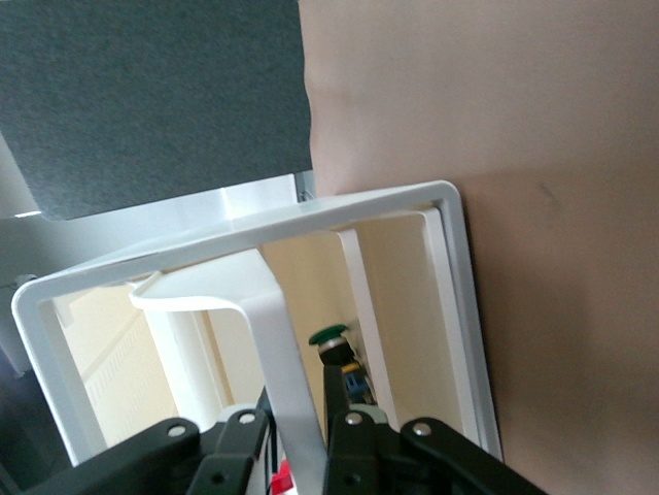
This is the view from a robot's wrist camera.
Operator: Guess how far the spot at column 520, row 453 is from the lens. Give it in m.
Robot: 0.300 m.
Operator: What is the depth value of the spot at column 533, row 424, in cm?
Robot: 27.6 cm.
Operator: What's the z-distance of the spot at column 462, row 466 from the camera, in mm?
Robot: 96 mm.
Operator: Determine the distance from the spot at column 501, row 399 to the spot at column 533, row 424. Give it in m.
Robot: 0.033 m.
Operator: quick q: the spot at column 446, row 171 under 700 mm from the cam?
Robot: Yes.
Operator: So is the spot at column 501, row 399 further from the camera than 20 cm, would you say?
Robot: Yes.
